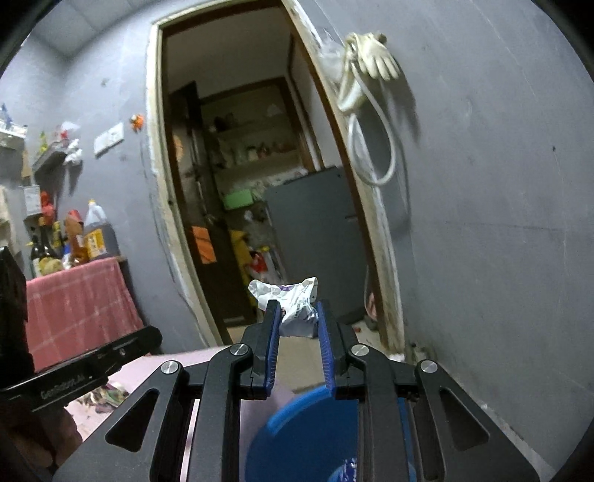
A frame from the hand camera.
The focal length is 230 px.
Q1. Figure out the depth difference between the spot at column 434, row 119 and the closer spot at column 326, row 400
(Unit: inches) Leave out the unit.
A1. 5.8

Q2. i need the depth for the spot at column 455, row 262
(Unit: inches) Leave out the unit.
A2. 21.7

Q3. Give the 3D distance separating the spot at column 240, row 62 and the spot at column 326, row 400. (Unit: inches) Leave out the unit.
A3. 88.5

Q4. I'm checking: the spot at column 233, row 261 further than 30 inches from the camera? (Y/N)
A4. Y

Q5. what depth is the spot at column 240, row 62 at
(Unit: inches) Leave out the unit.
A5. 57.6

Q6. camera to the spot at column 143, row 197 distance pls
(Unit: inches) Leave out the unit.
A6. 27.2

